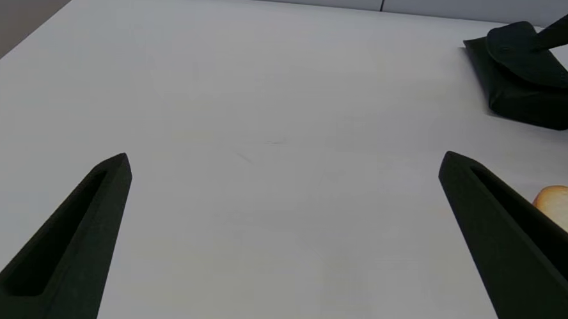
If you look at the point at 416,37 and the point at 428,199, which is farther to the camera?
the point at 416,37

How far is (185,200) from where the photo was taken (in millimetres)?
279

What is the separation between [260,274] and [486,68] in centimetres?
37.0

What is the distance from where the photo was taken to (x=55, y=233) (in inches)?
3.25

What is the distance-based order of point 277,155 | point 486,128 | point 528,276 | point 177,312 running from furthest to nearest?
point 486,128
point 277,155
point 177,312
point 528,276

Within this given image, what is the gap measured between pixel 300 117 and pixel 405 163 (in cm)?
10.2

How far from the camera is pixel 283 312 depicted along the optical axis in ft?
0.713

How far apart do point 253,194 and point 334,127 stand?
0.120m

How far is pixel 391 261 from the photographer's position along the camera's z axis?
25.9 cm

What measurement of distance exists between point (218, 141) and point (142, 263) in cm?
13.4

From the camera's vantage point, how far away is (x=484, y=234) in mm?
102

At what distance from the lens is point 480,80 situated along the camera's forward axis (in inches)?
18.83

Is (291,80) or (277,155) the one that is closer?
(277,155)

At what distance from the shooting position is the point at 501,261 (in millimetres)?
93

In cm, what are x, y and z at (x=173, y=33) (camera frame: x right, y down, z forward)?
(-13.7, -15.4, 50.6)

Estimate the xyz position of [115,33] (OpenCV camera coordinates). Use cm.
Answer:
(-20.2, -15.1, 49.0)

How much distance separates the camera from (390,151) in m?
0.357

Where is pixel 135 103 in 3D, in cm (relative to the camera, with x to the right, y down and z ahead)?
(-13.6, -5.1, 37.3)

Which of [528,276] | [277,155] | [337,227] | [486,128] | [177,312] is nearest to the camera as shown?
[528,276]

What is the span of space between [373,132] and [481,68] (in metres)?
0.191

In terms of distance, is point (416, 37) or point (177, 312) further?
point (416, 37)

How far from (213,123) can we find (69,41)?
9.14 inches

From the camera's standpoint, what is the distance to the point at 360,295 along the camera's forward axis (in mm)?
234
